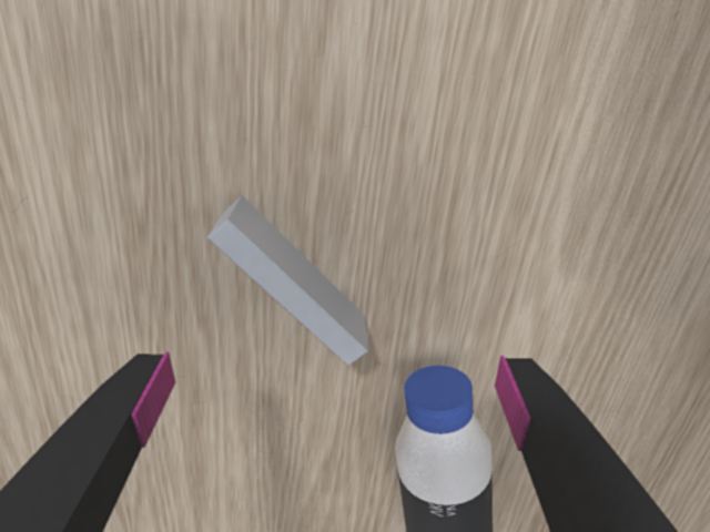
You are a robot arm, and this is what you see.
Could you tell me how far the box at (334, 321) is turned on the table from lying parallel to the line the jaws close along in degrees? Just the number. 48
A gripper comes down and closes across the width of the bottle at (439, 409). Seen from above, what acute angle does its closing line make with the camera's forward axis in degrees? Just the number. 82
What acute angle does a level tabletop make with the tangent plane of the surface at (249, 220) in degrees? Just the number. 90
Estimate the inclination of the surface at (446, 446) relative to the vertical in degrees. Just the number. 68
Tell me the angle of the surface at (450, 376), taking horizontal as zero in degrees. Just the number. 90
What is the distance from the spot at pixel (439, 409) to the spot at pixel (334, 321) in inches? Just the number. 2
